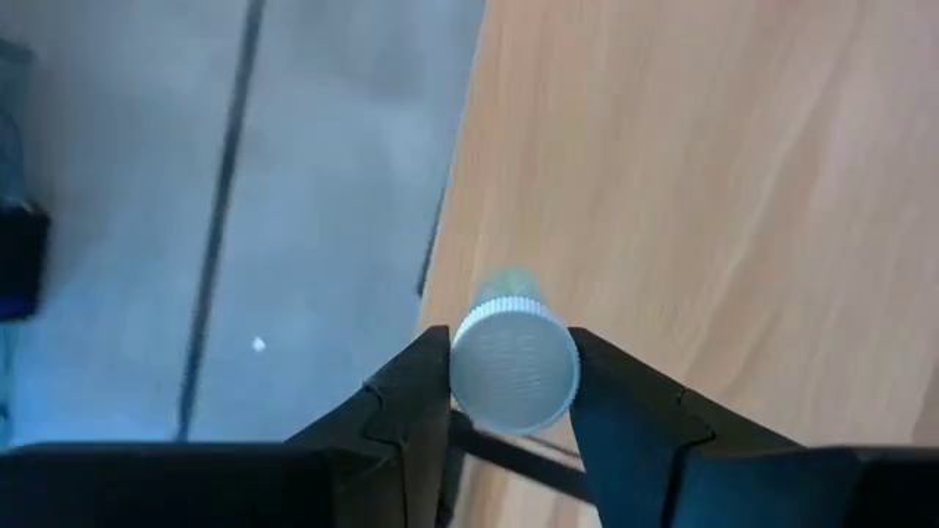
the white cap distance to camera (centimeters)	8.9
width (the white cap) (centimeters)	2.4
